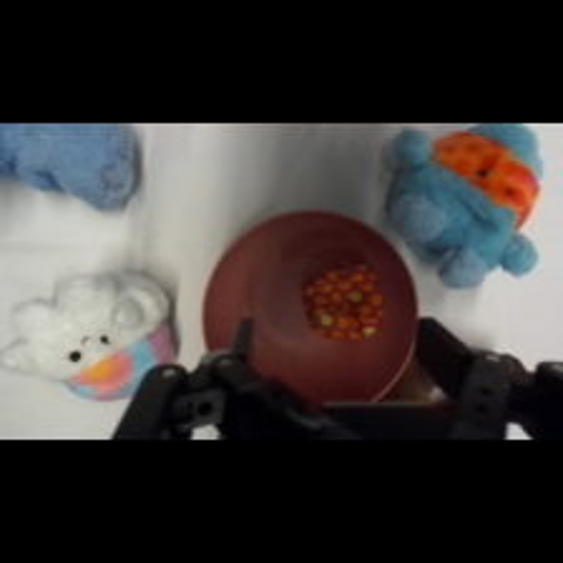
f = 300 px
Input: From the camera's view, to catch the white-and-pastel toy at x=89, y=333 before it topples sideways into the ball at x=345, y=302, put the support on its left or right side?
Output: right
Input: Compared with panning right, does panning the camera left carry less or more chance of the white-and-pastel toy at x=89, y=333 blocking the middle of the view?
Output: more
